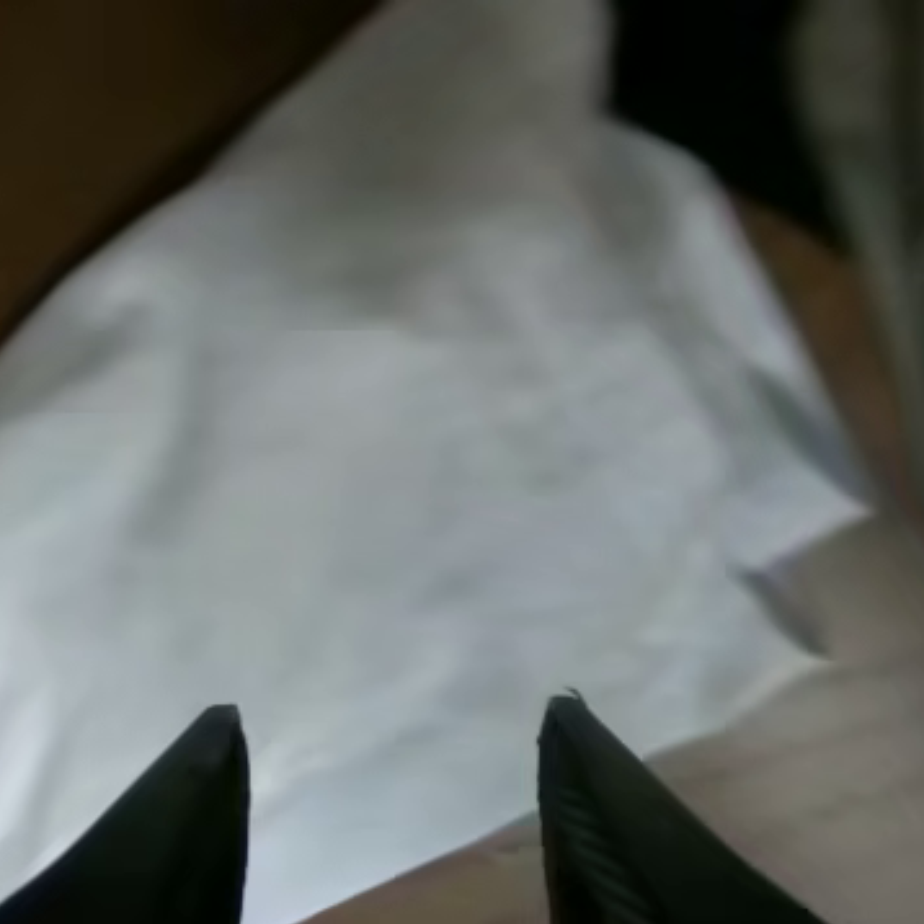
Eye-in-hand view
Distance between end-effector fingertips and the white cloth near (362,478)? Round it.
10 centimetres
